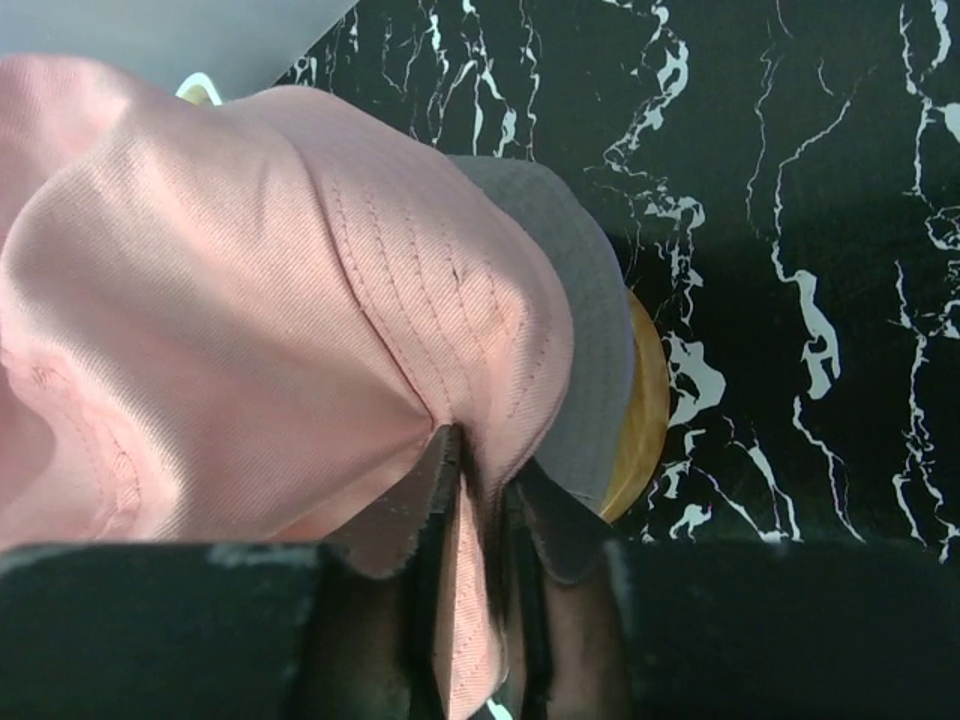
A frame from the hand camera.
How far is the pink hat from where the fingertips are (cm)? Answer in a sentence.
Distance is 6.7 cm.

